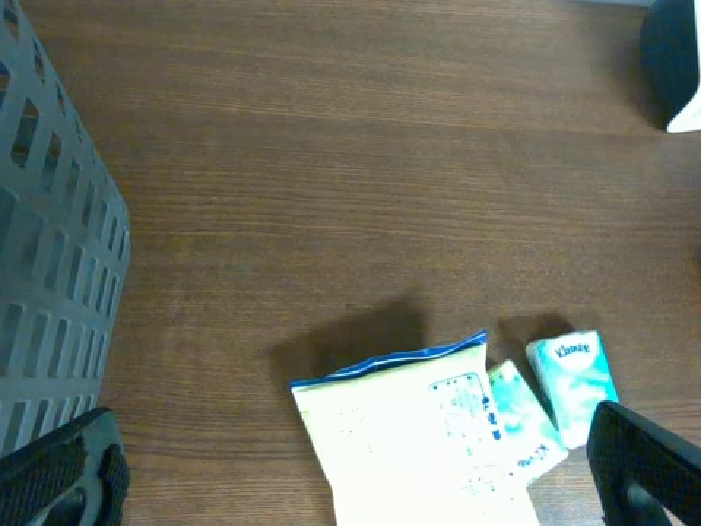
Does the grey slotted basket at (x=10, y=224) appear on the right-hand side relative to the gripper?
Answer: No.
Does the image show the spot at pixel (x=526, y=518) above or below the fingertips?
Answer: Below.
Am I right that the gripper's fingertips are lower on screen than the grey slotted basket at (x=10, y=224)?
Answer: Yes.
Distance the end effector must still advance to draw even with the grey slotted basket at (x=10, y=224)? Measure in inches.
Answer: Roughly 4.1in.
